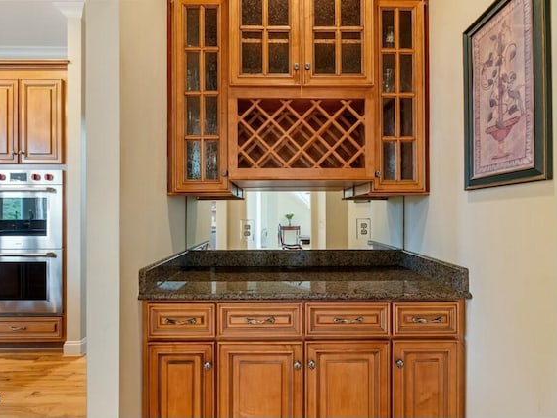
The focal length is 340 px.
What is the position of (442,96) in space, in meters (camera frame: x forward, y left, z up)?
(1.81, -0.87, 0.60)

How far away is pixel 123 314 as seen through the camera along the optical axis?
4.75 feet

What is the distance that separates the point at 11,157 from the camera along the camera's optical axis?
3.10 meters

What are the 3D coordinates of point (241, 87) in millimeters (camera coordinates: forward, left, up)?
(1915, 209, 681)

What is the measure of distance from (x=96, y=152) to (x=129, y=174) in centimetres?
16

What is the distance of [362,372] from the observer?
163 cm

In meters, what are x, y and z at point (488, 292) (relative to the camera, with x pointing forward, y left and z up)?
(1.44, -0.89, -0.35)

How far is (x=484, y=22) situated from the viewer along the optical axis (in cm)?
143

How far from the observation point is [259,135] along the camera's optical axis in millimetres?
1987

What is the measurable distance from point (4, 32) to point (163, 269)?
3394 millimetres

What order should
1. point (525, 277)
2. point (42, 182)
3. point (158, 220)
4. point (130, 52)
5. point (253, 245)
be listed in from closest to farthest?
1. point (525, 277)
2. point (130, 52)
3. point (158, 220)
4. point (253, 245)
5. point (42, 182)

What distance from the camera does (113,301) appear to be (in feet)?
4.57

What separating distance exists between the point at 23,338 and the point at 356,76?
3555 millimetres

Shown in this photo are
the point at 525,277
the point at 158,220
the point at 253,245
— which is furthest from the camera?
the point at 253,245

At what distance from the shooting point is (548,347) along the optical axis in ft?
3.59

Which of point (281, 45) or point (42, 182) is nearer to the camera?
point (281, 45)

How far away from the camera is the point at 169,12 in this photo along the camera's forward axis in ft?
6.32

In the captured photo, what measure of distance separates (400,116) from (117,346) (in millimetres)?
1851

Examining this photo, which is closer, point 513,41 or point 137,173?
point 513,41

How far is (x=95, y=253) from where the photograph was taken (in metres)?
1.39

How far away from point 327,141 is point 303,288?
0.87 metres

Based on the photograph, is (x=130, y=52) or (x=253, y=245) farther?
(x=253, y=245)

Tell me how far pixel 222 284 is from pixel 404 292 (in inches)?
37.2
